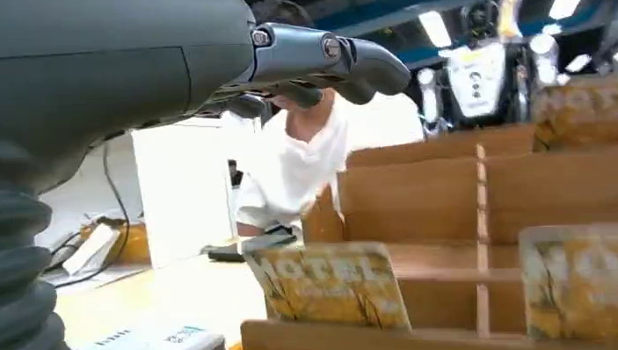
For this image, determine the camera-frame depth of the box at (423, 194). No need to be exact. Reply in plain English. Relative to the camera, the box at (423, 194) sits at a depth of 0.24 m.
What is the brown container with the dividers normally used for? It is normally used for holding and sorting items in separate compartments.
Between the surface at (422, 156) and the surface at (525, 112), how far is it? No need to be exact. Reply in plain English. The actual distance between the surface at (525, 112) and the surface at (422, 156) is close to 1.91 m.
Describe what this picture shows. A dark robotic hand reaches over a table beside a brown divided container holding yellow cards marked HOTEL, with a person in a white top and a white and black machine in the background.
